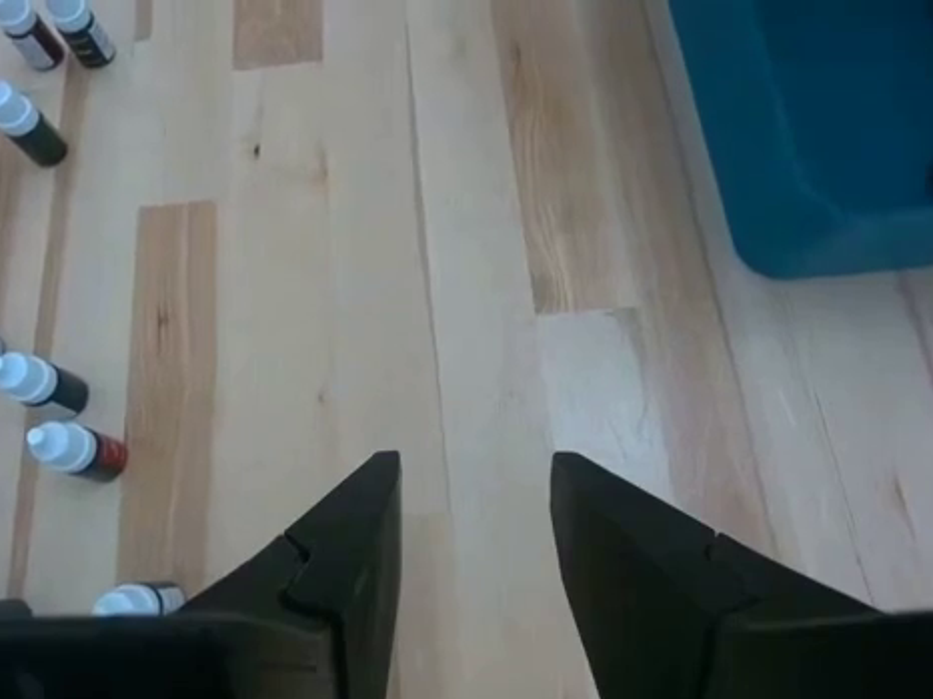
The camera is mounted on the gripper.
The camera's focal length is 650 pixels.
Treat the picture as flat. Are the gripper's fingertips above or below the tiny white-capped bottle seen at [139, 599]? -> Above.
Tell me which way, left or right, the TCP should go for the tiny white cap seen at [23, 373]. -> Left.
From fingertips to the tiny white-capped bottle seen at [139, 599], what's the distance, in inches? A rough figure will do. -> 6 in.
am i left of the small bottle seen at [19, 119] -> No.
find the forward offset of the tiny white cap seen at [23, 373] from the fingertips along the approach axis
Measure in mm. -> 126 mm.
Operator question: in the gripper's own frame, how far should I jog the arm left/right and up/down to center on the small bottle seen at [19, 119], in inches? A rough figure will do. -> 7 in to the left / 2 in up.
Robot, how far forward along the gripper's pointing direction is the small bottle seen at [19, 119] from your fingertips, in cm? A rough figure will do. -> 21 cm.
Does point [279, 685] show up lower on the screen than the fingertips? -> Yes.
